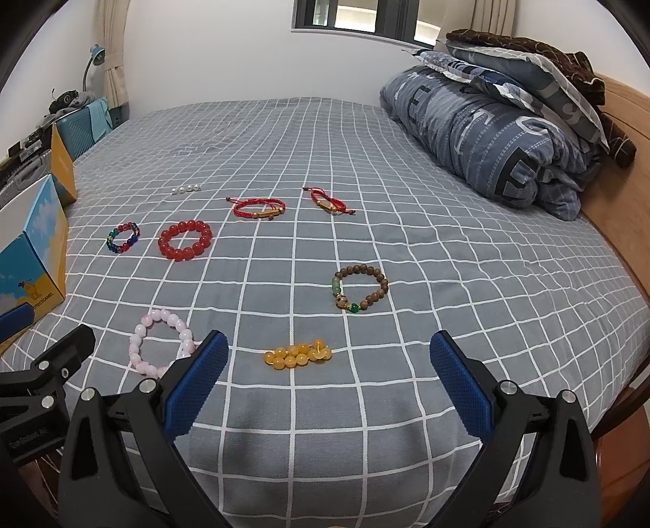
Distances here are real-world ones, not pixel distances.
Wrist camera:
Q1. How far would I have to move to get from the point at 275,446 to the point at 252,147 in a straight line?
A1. 0.685 m

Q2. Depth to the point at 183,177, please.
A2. 0.447 m

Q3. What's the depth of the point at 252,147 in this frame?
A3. 0.617 m

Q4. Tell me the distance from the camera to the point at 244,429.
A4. 0.139 m

